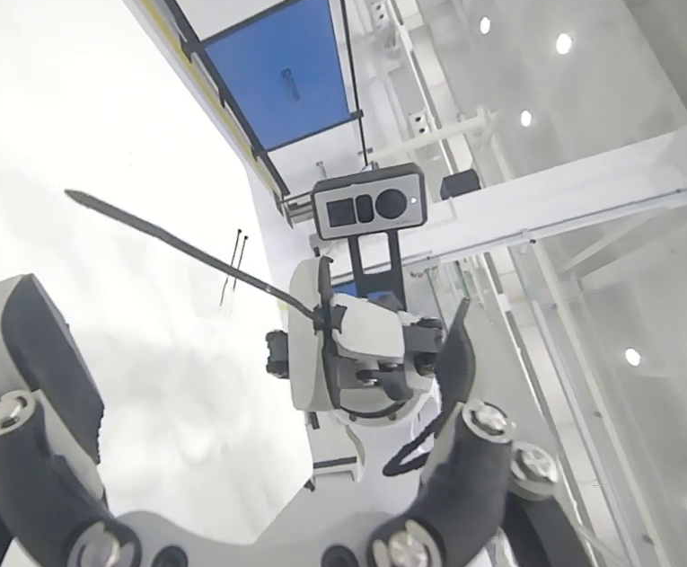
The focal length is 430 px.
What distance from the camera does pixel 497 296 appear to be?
5.811 meters

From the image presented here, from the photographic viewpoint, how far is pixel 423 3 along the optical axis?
552.2 centimetres

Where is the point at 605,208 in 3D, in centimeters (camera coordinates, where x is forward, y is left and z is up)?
(383.5, -208.7, 63.0)

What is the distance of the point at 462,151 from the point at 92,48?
5.612m

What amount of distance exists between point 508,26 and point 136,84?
5737mm

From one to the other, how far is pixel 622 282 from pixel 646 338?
58.0 cm

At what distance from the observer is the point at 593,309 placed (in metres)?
5.186

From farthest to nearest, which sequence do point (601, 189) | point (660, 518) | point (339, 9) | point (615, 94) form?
point (660, 518) > point (615, 94) > point (601, 189) > point (339, 9)

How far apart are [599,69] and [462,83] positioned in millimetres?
1580

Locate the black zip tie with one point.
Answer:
(172,243)

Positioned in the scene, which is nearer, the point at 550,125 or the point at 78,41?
the point at 78,41

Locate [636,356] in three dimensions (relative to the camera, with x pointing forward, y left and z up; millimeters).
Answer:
(4818, -2889, -728)

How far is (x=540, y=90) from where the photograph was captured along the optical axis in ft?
16.007

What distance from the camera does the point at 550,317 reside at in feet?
17.565

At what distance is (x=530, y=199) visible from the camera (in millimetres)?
4010

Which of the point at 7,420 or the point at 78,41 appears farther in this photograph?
the point at 78,41

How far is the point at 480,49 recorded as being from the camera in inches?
212.35

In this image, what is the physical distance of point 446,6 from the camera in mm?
5499
